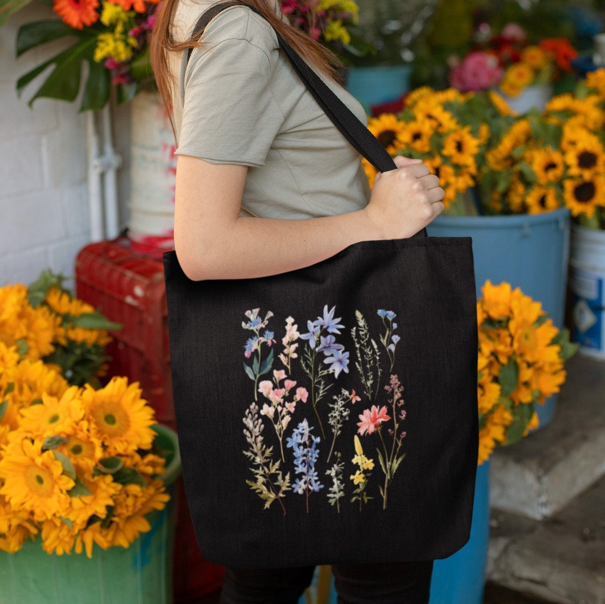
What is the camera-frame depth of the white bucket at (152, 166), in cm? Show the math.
Edges: (153, 93), (150, 237)
Actual size parallel to the image plane: about 32.1 cm
Apparent size = sqrt((153 - 150)^2 + (237 - 93)^2) = 144 px
Focal length: about 770 px
Depth = focal length * actual size / apparent size = 770 * 32.1 / 144 = 171.6 cm
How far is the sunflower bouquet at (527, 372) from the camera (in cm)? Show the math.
Edges: (486, 281), (487, 460)
Actual size parallel to the image plane: about 31.0 cm
Apparent size = sqrt((487 - 486)^2 + (460 - 281)^2) = 179 px
Depth = focal length * actual size / apparent size = 770 * 31.0 / 179 = 133.4 cm
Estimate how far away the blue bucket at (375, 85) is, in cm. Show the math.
Edges: (346, 88), (409, 88)
Actual size parallel to the image plane: about 21.9 cm
Apparent size = 409 - 346 = 63 px
Depth = focal length * actual size / apparent size = 770 * 21.9 / 63 = 267.7 cm
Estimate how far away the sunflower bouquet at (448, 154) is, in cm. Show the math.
Edges: (372, 117), (464, 214)
Actual size parallel to the image plane: about 30.4 cm
Apparent size = sqrt((464 - 372)^2 + (214 - 117)^2) = 134 px
Depth = focal length * actual size / apparent size = 770 * 30.4 / 134 = 174.7 cm
